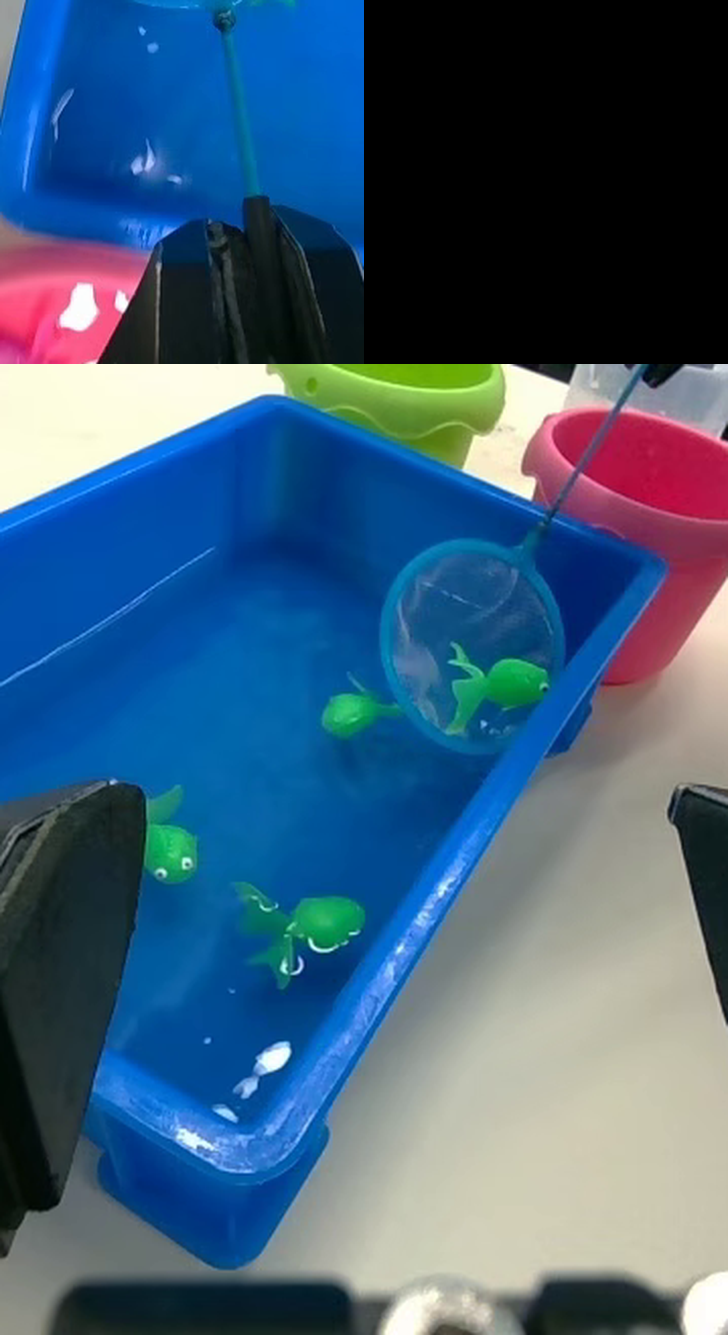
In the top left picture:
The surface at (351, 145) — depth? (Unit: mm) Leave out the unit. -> 228
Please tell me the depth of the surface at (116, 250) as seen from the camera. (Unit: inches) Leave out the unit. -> 6.4
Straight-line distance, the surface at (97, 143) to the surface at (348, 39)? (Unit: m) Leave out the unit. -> 0.100
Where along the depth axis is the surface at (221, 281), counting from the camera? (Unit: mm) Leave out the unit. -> 74
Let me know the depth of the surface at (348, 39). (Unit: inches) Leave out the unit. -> 9.0
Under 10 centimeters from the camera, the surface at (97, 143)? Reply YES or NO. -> NO
